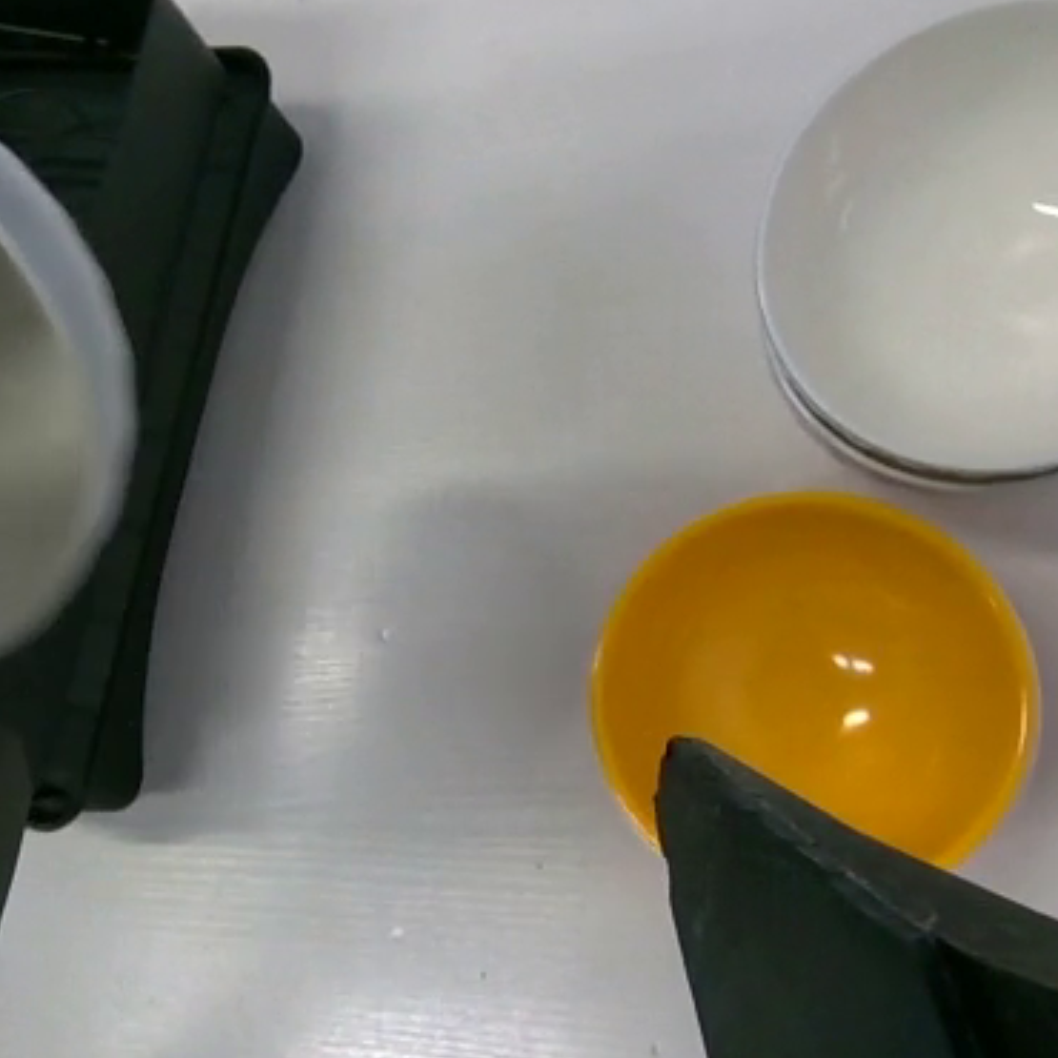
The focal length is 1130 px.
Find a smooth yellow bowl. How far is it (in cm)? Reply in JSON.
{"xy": [813, 630], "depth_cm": 32.7}
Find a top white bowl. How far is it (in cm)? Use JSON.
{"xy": [1016, 230], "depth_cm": 28.8}
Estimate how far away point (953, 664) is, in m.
0.304
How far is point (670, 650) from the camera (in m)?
0.328
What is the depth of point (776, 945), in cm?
10.5
